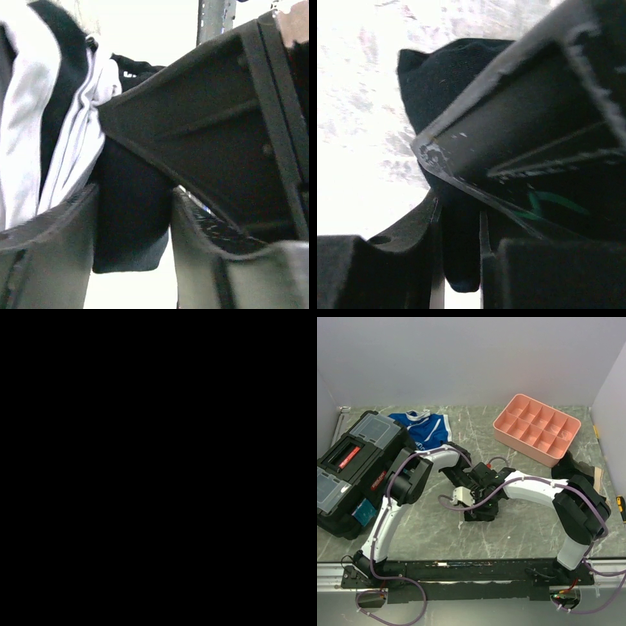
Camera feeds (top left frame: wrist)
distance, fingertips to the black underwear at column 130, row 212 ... 0.9 inches.
